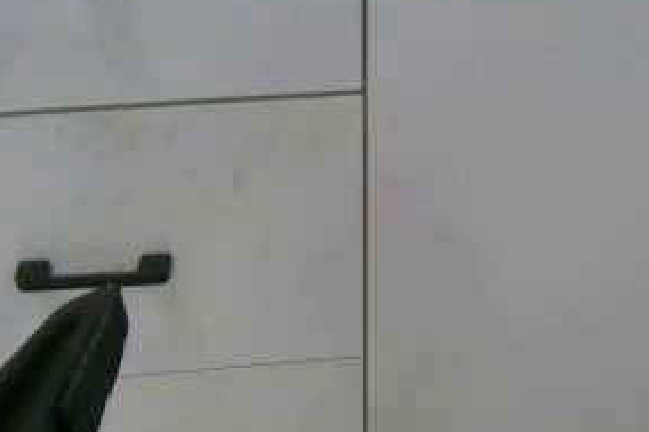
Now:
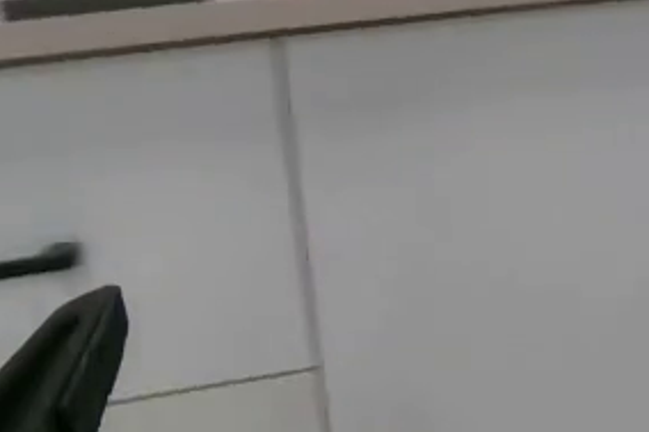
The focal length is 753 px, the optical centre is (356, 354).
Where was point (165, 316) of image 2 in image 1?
[193, 6]
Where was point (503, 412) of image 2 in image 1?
[566, 172]
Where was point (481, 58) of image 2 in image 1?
out of view
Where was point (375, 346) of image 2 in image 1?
[434, 73]
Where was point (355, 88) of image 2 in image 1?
out of view
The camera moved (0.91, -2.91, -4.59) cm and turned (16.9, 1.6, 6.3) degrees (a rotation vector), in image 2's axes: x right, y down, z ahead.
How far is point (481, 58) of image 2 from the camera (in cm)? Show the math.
Match in image 1: out of view, so can't triangulate
Depth ≈ 47.0 cm
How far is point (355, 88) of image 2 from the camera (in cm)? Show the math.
Match in image 1: out of view, so can't triangulate
Depth ≈ 46.2 cm
